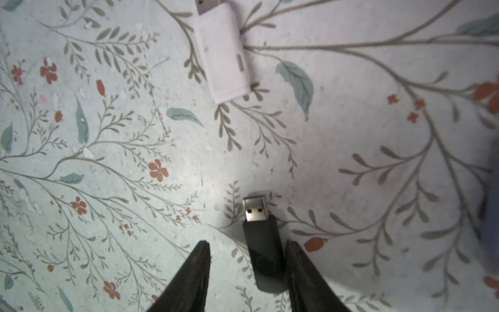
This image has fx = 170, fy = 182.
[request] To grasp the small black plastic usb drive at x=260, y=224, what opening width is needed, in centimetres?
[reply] 1.9 cm.
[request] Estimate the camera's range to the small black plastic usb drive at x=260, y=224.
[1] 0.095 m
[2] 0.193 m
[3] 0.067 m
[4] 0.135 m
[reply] 1
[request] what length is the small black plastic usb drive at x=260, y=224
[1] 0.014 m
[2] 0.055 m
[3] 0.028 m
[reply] 2
